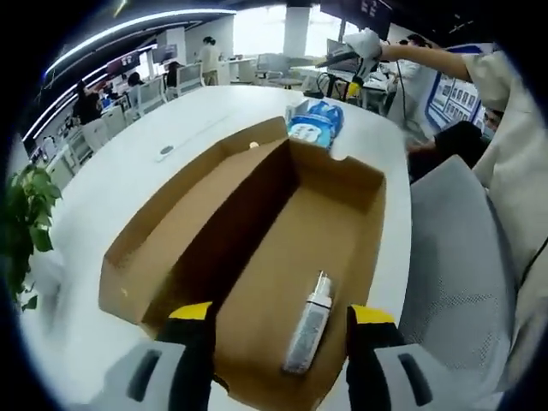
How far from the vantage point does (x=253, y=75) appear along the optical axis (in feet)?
10.117

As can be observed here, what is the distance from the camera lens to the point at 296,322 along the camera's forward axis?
186 millimetres

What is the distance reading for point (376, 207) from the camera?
21.5 cm

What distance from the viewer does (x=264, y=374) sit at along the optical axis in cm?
14.5

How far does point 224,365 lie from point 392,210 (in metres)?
0.362

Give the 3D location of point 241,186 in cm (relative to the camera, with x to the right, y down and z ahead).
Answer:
(-4.4, -3.9, 18.9)

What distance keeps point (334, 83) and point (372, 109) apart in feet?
3.671

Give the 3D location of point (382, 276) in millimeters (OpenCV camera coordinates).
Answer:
(144, 77, 224)

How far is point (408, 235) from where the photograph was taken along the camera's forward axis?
0.266 metres

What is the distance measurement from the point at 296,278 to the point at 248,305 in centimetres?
6.8

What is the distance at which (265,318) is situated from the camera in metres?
0.187

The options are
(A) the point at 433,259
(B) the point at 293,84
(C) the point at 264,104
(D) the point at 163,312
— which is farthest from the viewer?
(B) the point at 293,84

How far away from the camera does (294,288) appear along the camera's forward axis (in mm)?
210

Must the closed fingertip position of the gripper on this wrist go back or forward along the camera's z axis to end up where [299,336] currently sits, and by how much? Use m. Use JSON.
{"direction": "forward", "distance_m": 0.030}

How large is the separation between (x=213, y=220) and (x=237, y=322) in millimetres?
120

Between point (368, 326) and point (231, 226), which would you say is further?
point (231, 226)

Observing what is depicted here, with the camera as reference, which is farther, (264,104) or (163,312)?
(264,104)

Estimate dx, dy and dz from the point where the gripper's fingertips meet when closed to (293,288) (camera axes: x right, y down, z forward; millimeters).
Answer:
(16, 30, 85)

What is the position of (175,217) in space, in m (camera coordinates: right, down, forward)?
(-0.143, -0.006, 0.213)

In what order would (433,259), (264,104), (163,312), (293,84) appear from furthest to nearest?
(293,84) → (264,104) → (433,259) → (163,312)

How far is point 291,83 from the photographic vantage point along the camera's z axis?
2.189 metres

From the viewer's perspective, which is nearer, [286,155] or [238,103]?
[286,155]

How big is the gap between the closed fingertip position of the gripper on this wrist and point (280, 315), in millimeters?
88

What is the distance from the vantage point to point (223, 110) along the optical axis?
535 millimetres

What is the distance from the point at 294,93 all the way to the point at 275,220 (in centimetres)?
74.5

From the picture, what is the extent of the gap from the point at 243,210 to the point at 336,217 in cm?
14.9

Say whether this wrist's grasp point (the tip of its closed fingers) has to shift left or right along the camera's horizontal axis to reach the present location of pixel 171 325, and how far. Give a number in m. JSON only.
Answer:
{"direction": "left", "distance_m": 0.058}
